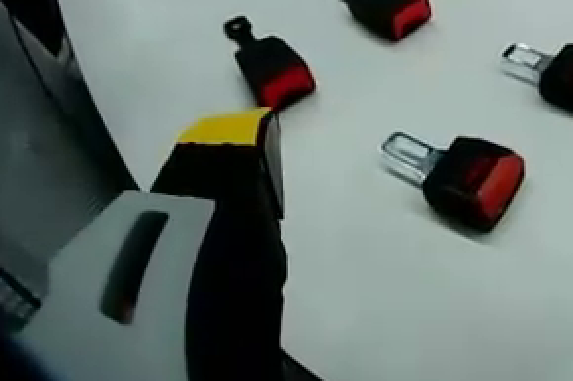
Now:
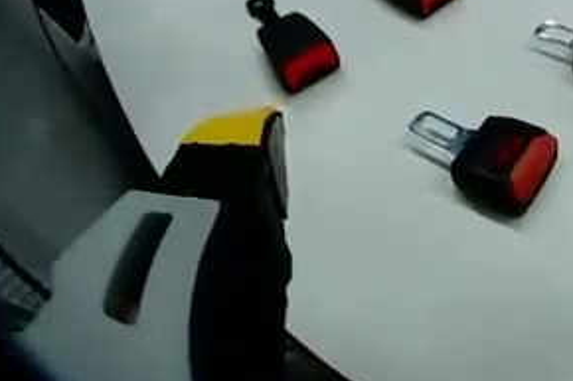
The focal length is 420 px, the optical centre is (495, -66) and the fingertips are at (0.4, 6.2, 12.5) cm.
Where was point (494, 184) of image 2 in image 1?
[463, 202]
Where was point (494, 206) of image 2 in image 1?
[464, 222]
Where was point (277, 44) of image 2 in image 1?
[254, 66]
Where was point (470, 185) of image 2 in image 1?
[441, 203]
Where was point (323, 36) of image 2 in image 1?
[298, 59]
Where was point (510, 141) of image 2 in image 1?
[478, 160]
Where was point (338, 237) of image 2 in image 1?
[319, 253]
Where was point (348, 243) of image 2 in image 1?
[327, 257]
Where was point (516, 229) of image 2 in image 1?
[486, 245]
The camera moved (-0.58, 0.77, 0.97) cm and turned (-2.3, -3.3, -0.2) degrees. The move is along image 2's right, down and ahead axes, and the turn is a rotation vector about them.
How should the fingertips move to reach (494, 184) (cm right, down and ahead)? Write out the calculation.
Match in image 1: (463, 202)
Lens distortion: too large to triangulate
Estimated depth ≈ 18.7 cm
Right of the camera ≈ 0.0 cm
Down from the camera ≈ 12.8 cm
Offset = (right, down, depth) - fingertips = (0.0, 12.8, 18.7) - (0.4, 6.2, 12.5) = (-0.4, 6.6, 6.2) cm
Between the fingers? no
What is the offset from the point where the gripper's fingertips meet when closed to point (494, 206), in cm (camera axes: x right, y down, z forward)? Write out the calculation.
Match in image 1: (464, 222)
Lens distortion: too large to triangulate
Estimated depth ≈ 19.3 cm
Right of the camera ≈ 0.0 cm
Down from the camera ≈ 14.8 cm
Offset = (right, down, depth) - fingertips = (0.0, 14.8, 19.3) - (0.4, 6.2, 12.5) = (-0.4, 8.6, 6.8) cm
Between the fingers? no
